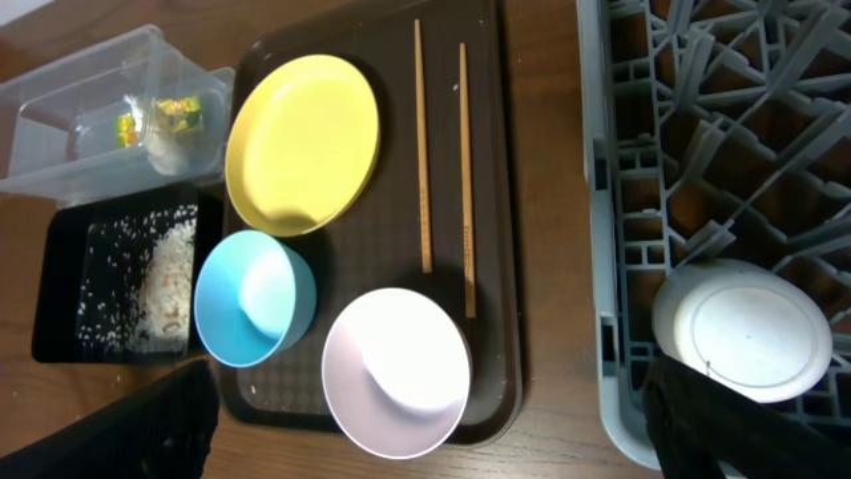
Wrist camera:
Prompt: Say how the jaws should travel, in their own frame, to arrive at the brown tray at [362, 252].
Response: left: 55 mm, down: 103 mm, forward: 278 mm

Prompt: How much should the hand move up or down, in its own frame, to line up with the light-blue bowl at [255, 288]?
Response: down: 152 mm

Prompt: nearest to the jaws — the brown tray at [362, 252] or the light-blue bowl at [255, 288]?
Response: brown tray

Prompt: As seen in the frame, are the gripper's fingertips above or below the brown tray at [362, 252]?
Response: below

